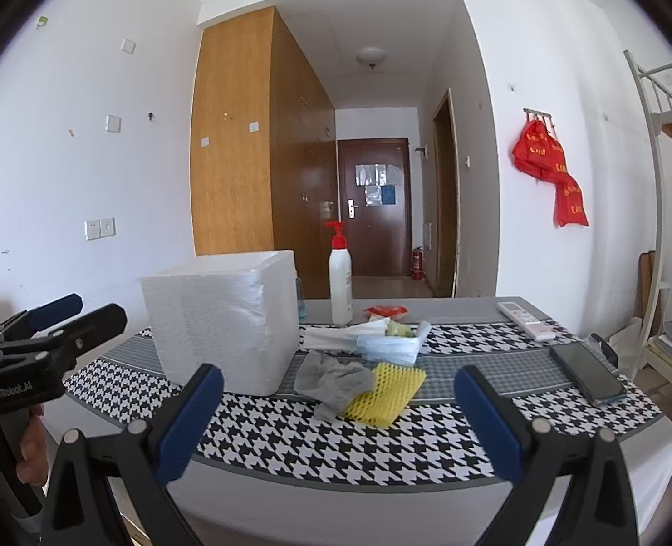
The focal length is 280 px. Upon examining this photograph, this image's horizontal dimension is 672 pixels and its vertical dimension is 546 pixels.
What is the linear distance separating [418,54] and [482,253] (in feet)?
6.748

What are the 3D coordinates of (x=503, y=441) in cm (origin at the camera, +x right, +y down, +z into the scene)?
(5.0, 5.0, 6.1)

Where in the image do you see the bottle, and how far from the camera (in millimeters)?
[340, 277], 519 millimeters

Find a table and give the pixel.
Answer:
[428,513]

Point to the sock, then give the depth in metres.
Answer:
(332, 384), 0.303 metres

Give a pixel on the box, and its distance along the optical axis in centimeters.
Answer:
[222,318], 30.1 centimeters

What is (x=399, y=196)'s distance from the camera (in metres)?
3.817

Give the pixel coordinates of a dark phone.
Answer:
(586, 379)

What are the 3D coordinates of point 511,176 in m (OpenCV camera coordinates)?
(0.925, -0.523, 1.203)

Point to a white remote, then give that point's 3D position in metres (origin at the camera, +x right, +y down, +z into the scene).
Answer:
(525, 320), at (0.368, 0.087, 0.443)

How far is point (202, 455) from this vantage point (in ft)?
0.701

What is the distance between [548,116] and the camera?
105.9 cm

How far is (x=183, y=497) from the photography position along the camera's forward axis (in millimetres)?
157

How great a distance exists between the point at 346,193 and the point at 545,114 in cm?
305.6

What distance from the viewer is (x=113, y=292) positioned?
1.019 meters

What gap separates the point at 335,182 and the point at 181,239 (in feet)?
8.467

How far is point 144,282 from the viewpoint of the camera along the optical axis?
30.2 cm

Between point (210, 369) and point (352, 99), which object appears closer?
point (210, 369)

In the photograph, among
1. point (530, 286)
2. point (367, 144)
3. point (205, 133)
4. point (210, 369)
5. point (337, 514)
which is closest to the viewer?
point (210, 369)

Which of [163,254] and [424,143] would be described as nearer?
[163,254]

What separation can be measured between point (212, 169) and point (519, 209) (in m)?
1.819

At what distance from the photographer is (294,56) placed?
1.770m

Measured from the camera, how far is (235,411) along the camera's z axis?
0.951 feet
